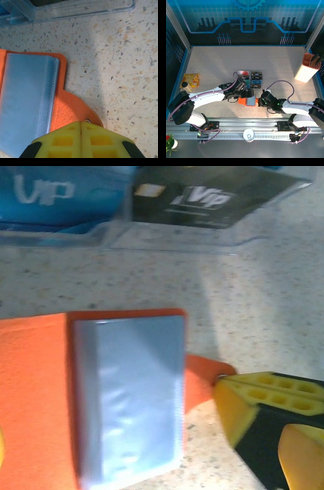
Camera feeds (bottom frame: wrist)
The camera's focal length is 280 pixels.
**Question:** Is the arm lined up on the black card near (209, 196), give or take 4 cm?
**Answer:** no

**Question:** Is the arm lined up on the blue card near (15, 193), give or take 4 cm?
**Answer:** no

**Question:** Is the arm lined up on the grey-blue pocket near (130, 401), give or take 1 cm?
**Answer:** no

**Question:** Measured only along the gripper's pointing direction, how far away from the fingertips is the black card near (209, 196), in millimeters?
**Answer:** 90

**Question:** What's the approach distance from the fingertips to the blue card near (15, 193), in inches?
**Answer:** 1.9

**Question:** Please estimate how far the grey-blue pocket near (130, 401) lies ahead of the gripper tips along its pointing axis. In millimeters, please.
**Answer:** 52

